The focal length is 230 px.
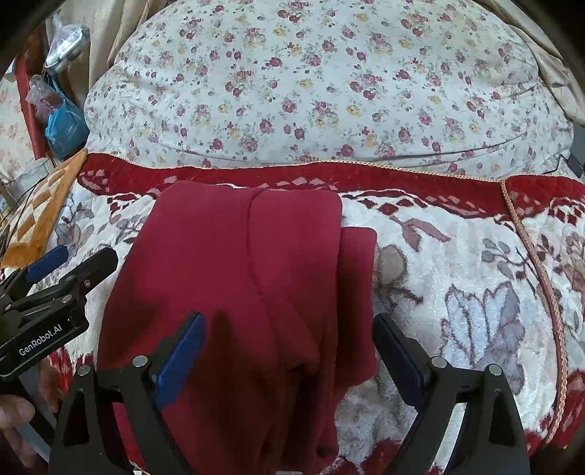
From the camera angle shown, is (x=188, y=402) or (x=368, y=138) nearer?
(x=188, y=402)

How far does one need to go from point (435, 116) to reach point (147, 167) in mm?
668

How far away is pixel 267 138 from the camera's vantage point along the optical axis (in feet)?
1.29

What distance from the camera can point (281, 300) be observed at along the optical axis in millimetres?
132

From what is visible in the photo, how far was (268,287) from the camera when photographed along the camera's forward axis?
136mm

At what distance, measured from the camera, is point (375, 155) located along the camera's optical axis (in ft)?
1.20

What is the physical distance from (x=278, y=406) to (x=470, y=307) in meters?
0.19

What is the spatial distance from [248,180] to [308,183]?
0.11 meters

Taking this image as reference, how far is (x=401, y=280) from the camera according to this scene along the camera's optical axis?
19.0 centimetres

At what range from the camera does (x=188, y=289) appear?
14.7cm

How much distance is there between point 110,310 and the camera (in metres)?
0.14

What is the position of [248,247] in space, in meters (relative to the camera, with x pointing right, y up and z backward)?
(-0.029, 0.003, -0.157)

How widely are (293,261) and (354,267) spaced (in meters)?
0.04

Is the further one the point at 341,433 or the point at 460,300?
the point at 460,300

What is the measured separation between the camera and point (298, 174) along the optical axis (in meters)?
0.36

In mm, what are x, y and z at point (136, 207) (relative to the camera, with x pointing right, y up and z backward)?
(-274, 79, -330)

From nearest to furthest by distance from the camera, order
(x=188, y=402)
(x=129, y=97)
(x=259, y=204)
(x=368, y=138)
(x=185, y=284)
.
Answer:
(x=188, y=402)
(x=185, y=284)
(x=259, y=204)
(x=368, y=138)
(x=129, y=97)

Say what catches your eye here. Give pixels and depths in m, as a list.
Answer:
- dark red knit garment (238, 278): 0.144 m
- plush cream-and-red floral blanket (457, 292): 0.172 m
